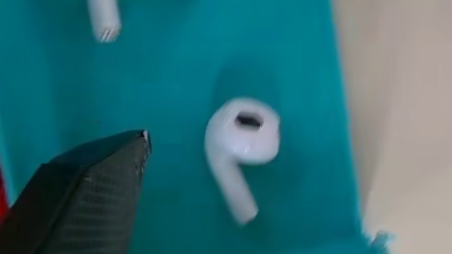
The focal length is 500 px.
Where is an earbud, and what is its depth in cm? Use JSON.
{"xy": [239, 152], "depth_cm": 14.7}
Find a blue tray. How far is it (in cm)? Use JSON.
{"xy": [52, 91], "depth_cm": 14.3}
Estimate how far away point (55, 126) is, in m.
0.143
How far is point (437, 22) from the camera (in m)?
0.174
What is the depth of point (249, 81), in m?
0.161
